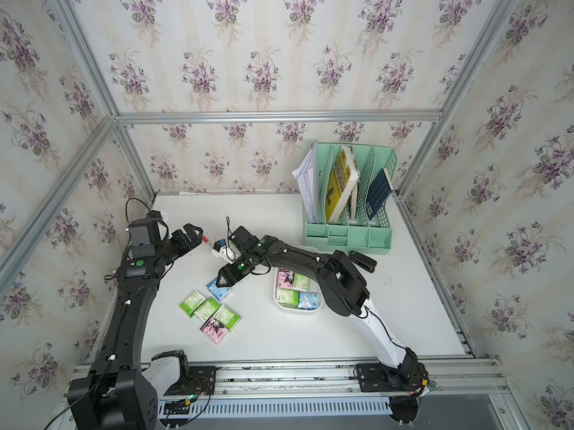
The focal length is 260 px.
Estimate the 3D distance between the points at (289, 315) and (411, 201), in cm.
79.8
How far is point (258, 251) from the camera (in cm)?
73.7
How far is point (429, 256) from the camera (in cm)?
107.3
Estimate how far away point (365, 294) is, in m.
0.614
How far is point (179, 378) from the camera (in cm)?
63.3
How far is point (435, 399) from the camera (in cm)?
71.8
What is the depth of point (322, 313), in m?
0.878
